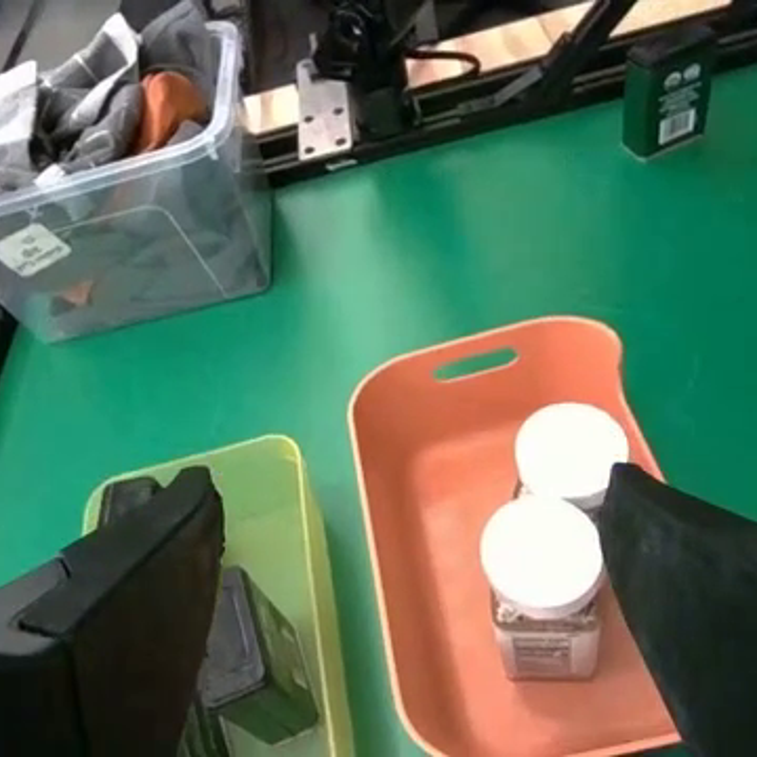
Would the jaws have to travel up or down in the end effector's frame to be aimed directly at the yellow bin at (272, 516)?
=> down
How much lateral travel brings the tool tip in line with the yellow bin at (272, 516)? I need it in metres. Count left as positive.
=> 0.057
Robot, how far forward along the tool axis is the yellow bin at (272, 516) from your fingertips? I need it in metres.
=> 0.274
